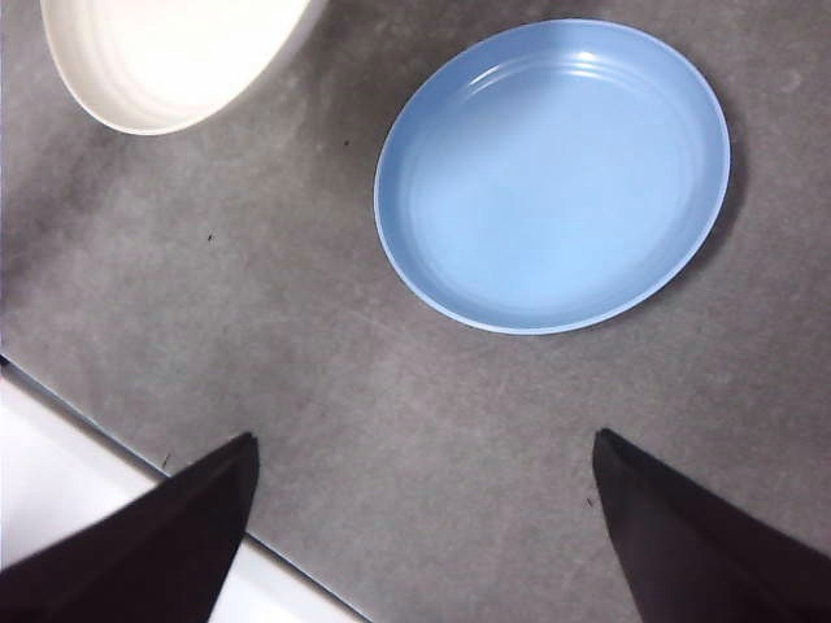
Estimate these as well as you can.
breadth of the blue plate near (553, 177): 19.8 cm
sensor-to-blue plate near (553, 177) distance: 35.4 cm
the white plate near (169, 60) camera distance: 33.6 cm
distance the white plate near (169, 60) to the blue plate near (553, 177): 23.3 cm
